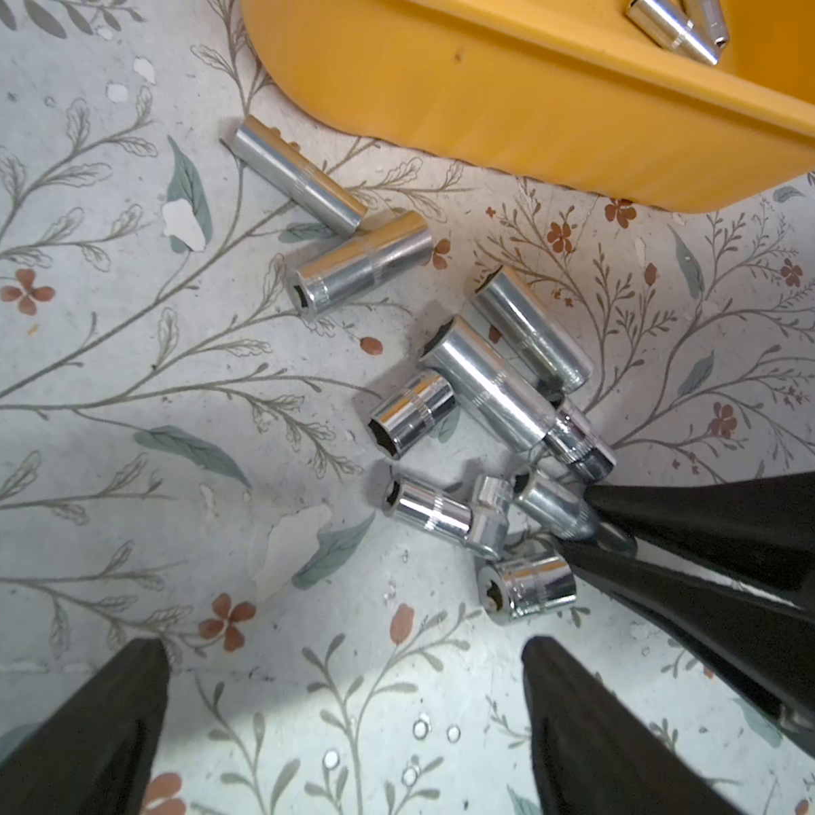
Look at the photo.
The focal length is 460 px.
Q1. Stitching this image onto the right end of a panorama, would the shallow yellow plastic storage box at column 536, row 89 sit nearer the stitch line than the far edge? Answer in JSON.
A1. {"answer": "no"}

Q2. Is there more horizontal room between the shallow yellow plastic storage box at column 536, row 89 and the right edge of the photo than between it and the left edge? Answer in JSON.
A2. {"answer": "no"}

